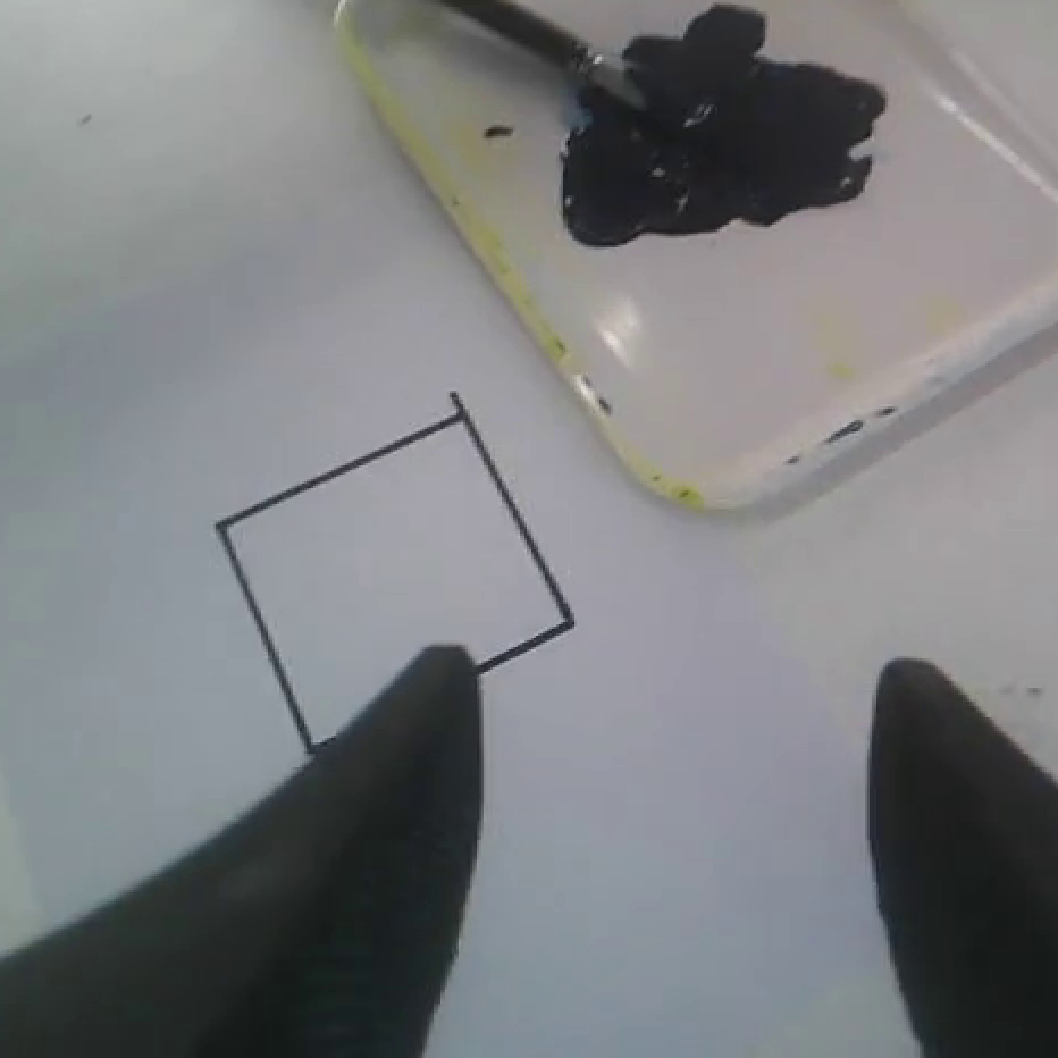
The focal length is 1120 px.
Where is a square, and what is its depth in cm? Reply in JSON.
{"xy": [398, 552], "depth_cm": 34.0}
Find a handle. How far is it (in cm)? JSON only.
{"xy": [500, 14], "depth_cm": 41.3}
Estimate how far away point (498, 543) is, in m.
0.341
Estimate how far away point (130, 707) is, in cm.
32.2
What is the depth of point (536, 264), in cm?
38.4
